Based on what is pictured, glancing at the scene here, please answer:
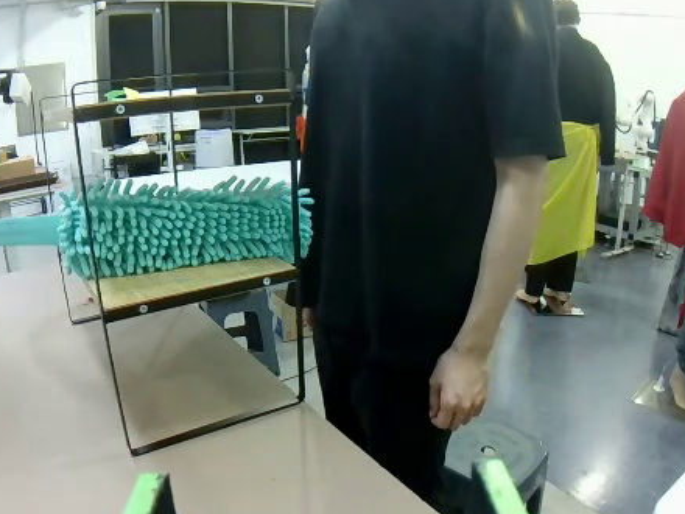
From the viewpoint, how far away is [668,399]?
2101 millimetres

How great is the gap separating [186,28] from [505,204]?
20.956 feet

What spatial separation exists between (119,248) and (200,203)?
0.097m

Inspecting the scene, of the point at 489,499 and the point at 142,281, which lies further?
the point at 142,281

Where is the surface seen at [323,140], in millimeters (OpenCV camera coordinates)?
(-27, -171, 815)

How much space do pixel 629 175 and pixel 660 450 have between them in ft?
9.986

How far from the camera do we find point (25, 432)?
543mm

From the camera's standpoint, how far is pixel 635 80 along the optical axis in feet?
16.035

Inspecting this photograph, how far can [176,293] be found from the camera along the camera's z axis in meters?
0.510

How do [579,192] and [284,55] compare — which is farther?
[284,55]

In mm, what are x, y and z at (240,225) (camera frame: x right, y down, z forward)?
(-109, -35, 594)

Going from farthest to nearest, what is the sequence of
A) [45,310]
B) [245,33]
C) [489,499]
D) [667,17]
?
[245,33] → [667,17] → [45,310] → [489,499]

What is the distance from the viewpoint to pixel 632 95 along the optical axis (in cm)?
494.6

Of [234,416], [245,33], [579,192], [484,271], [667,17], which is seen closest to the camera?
[234,416]

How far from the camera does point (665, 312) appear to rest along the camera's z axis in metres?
2.795

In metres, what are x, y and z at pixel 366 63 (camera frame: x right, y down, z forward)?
(0.034, -0.251, 0.696)

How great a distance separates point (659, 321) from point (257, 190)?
2.989m

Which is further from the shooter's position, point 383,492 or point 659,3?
point 659,3

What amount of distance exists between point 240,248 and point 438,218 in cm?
25.0

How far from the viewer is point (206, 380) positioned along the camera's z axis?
0.674 meters

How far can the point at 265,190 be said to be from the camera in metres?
0.601

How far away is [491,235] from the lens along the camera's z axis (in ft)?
2.120

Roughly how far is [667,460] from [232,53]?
20.678 feet
